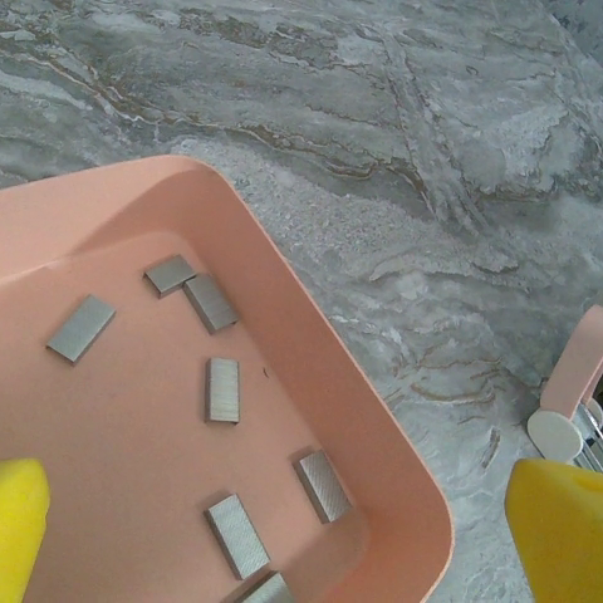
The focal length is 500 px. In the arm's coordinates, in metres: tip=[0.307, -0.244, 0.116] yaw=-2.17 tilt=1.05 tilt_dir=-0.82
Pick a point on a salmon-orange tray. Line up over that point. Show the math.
Salmon-orange tray: at (14, 209)
Spot straight below the gripper: (176, 543)
Offset right in the picture ~ -0.075 m
Offset up in the picture ~ 0.097 m
Picture right, in the arm's axes = (cos(yaw), sin(yaw)) = (cos(-2.17), sin(-2.17)) = (-0.564, -0.826)
Picture up, in the arm's axes = (-sin(yaw), cos(yaw)) = (0.826, -0.564)
Move = offset right * picture right + offset up * picture up = -0.075 * (-0.564, -0.826) + 0.097 * (0.826, -0.564) = (0.122, 0.007) m
New position = tip + move = (0.307, -0.244) + (0.122, 0.007) = (0.429, -0.237) m
Distance to move = sqrt(0.122**2 + 0.007**2) = 0.122 m
Lined up to begin with (within 0.02 m)? 0.122 >= 0.02, so no
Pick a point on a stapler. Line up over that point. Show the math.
Stapler: at (587, 364)
Spot straight below the gripper: (176, 543)
Offset right in the picture ~ 0.169 m
Offset up in the picture ~ 0.074 m
Picture right, in the arm's axes = (cos(yaw), sin(yaw)) = (cos(-2.17), sin(-2.17)) = (-0.564, -0.826)
Picture up, in the arm's axes = (-sin(yaw), cos(yaw)) = (0.826, -0.564)
Move = offset right * picture right + offset up * picture up = 0.169 * (-0.564, -0.826) + 0.074 * (0.826, -0.564) = (-0.034, -0.181) m
New position = tip + move = (0.307, -0.244) + (-0.034, -0.181) = (0.273, -0.425) m
Distance to move = sqrt((-0.034)**2 + (-0.181)**2) = 0.184 m
Lined up to begin with (within 0.02 m)? 0.184 >= 0.02, so no
